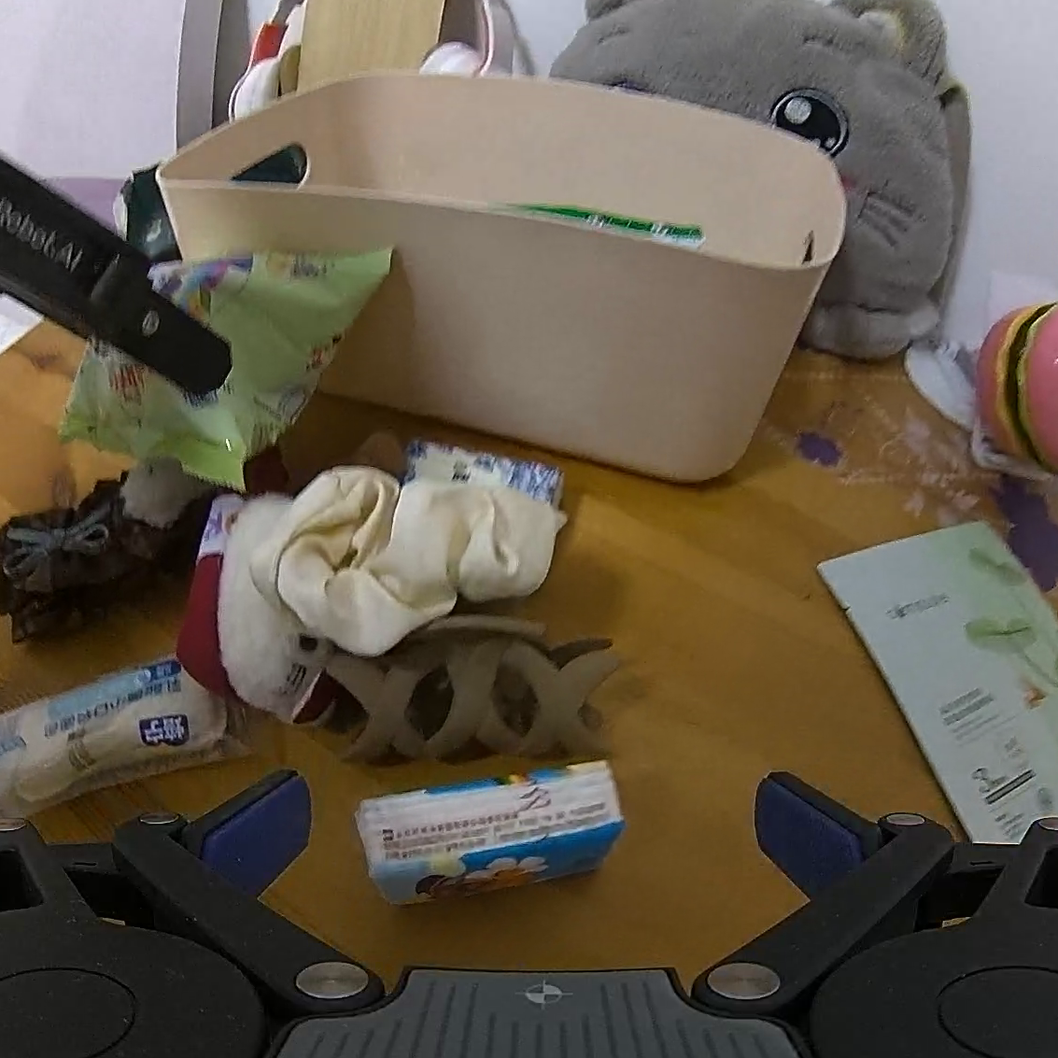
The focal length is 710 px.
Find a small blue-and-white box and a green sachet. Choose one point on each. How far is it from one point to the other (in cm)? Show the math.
Small blue-and-white box: at (491, 834), depth ≈ 16.8 cm
Green sachet: at (987, 670), depth ≈ 25.0 cm
Gap in the image plane ≈ 20.0 cm
Depth gap = 25.0 − 16.8 = 8.2 cm
Total distance = √(gap in the image plane² + depth gap²) = √(20.0² + 8.2²) = 21.6 cm
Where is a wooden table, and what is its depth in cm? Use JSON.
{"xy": [688, 614], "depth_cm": 25.7}
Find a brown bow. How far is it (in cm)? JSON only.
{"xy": [62, 558], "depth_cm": 21.6}
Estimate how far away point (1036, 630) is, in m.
0.263
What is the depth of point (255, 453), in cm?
22.4
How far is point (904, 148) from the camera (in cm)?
27.1
